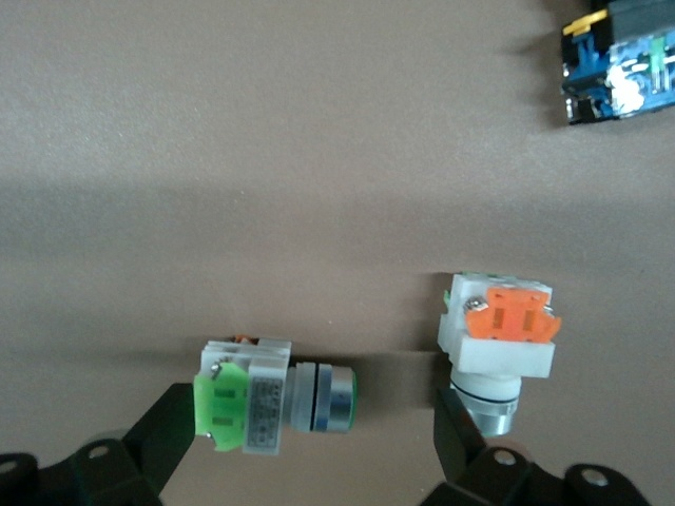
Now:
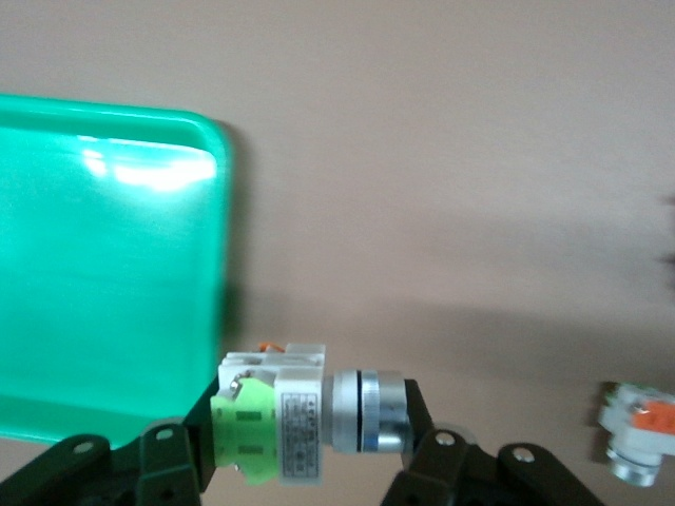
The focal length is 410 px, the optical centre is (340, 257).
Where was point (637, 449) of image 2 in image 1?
[480, 374]
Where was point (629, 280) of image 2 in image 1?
[456, 92]
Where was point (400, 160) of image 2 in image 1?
out of view
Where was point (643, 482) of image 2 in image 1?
[496, 428]
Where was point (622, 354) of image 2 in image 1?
[460, 224]
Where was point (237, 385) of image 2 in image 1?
moved
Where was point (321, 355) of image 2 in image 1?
moved
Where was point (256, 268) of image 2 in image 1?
out of view
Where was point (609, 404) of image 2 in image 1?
[447, 310]
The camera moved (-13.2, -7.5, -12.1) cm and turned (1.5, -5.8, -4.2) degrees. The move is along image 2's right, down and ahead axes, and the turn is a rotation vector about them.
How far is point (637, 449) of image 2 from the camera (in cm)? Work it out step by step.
Match in image 1: (480, 374)
Lens distortion: small
Without the rotation = (480, 374) rotated by (-1.5, 5.8, 4.2) degrees = (520, 403)
Shift in x = 520 − 637 = -117 px
Pixels from centre = 520 − 340 = 180 px
Depth = (focal length × move right − pixels from centre × move ahead) / shift = (410 × (-13.2) − 180 × (-12.1)) / (-117) = (-5412 − (-2178)) / (-117) = -3234 / (-117) = 27.6 cm
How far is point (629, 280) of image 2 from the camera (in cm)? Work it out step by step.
Match in image 1: (456, 92)
Lens distortion: small
Without the rotation = (456, 92) rotated by (-1.5, 5.8, 4.2) degrees = (513, 109)
Shift in y = 109 − 280 = -171 px
Pixels from centre = 109 − 257 = -148 px
Depth = (focal length × move down − pixels from centre × move ahead) / shift = (410 × (-7.5) − (-148) × (-12.1)) / (-171) = (-3075 − 1790.8) / (-171) = -4865.8 / (-171) = 28.5 cm
